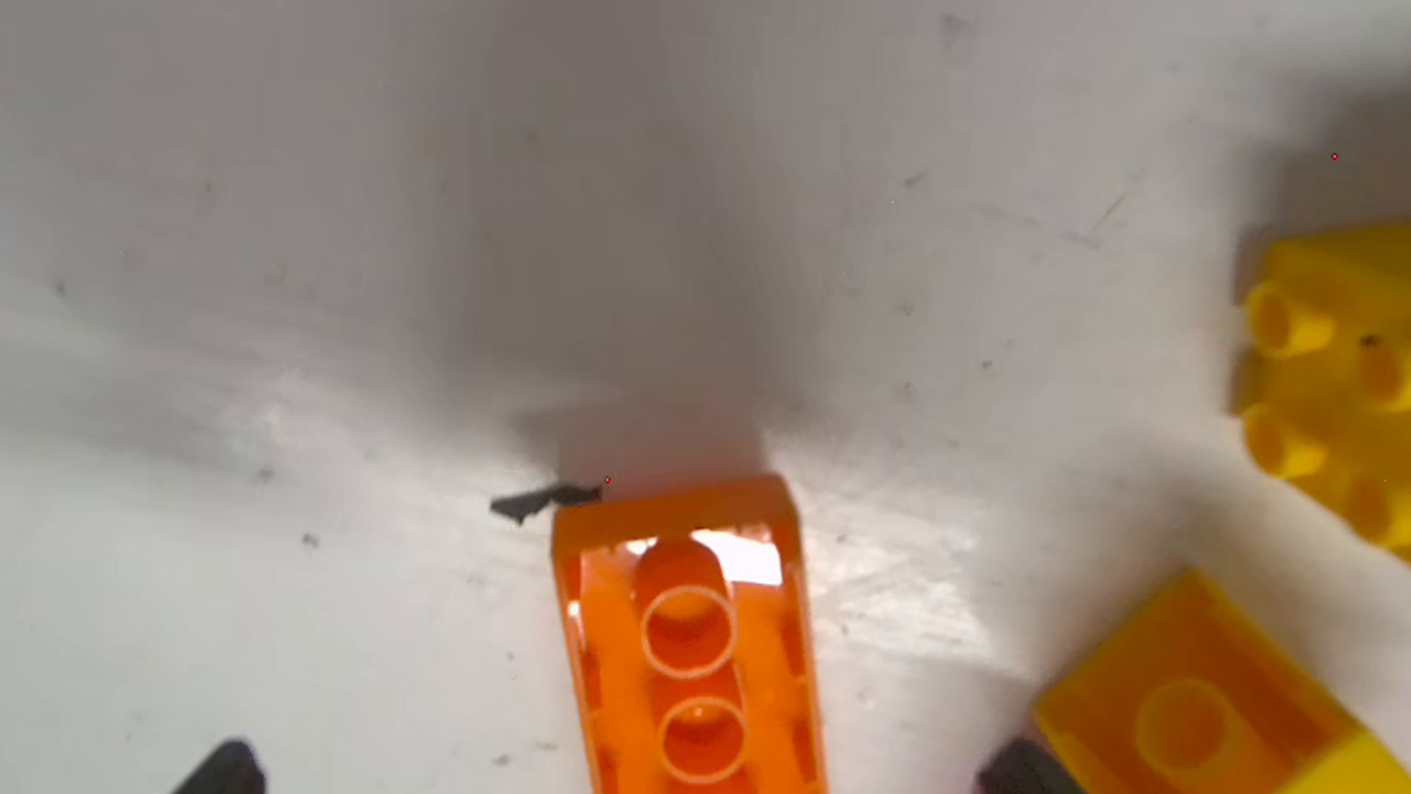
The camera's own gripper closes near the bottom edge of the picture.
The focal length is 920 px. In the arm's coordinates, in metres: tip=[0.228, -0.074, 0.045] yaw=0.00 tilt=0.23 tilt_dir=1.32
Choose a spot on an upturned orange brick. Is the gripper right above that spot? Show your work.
Upturned orange brick: at (695, 726)
Spot straight below the gripper: (597, 631)
Error right in the picture ≈ 0.013 m
Error up in the picture ≈ -0.017 m
Picture right, in the arm's axes = (cos(yaw), sin(yaw)) = (cos(0.00), sin(0.00)) = (1.000, 0.000)
Picture up, in the arm's axes = (-sin(yaw), cos(yaw)) = (0.000, 1.000)
Move = error right × picture right + error up × picture up = 0.013 × (1.000, 0.000) + (-0.017) × (0.000, 1.000) = (0.013, -0.017) m
New position = tip + move = (0.228, -0.074) + (0.013, -0.017) = (0.241, -0.091) m
Length of the move = √(0.013² + (-0.017)²) = 0.021 m
Lined up (within 0.02 m)? 0.021 ≥ 0.02, so no
